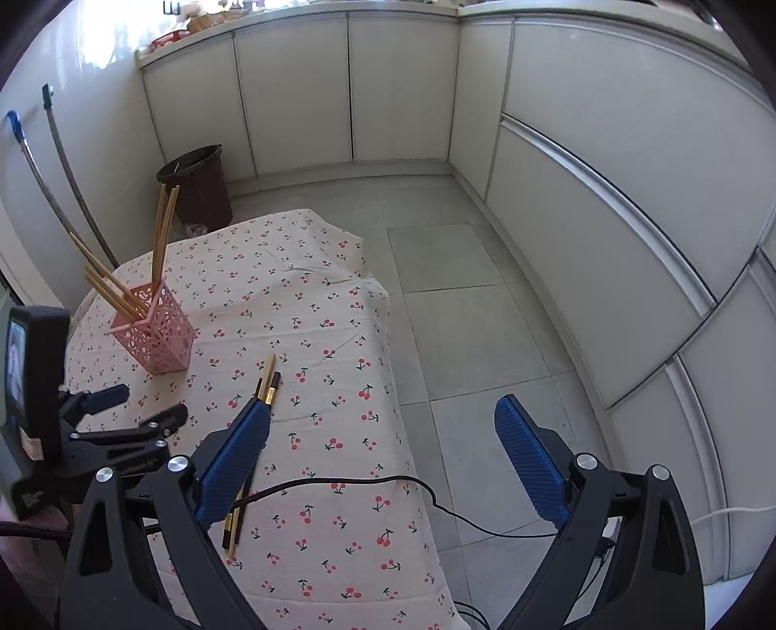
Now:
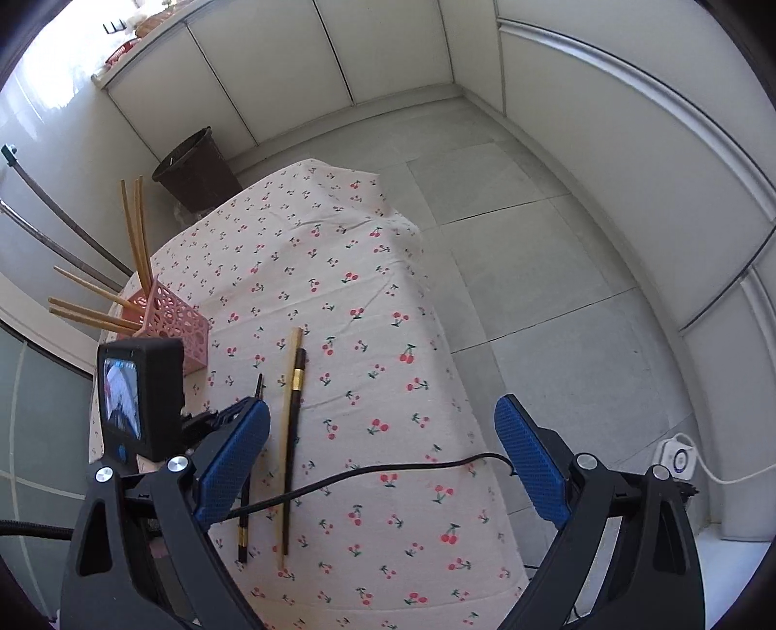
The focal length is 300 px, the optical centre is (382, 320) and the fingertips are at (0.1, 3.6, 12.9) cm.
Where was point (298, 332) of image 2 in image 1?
[273, 358]
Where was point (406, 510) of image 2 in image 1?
[350, 514]
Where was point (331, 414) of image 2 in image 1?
[296, 429]
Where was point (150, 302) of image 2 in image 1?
[155, 299]
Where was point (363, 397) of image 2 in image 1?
[325, 419]
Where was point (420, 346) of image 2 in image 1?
[376, 388]
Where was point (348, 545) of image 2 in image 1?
[296, 540]
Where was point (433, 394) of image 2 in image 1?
[382, 426]
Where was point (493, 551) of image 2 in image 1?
[420, 558]
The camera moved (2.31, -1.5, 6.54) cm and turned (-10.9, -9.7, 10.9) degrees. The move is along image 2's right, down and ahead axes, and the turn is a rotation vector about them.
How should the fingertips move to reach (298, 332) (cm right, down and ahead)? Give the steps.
In image 1: (273, 358)
Lens distortion: too large to triangulate
Estimated depth ≈ 28.6 cm
Right of the camera ≈ -8.2 cm
Down from the camera ≈ 1.2 cm
From the fingertips = (right, down, depth) − fingertips = (-8.2, 1.2, 28.6) − (0.1, 3.6, 12.9) = (-8.3, -2.4, 15.7) cm
Between the fingers? no
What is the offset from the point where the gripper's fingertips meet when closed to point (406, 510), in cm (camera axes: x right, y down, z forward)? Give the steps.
In image 1: (350, 514)
Lens distortion: too large to triangulate
Estimated depth ≈ 19.4 cm
Right of the camera ≈ 1.8 cm
Down from the camera ≈ 14.5 cm
From the fingertips = (right, down, depth) − fingertips = (1.8, 14.5, 19.4) − (0.1, 3.6, 12.9) = (1.7, 10.9, 6.5) cm
Between the fingers? no
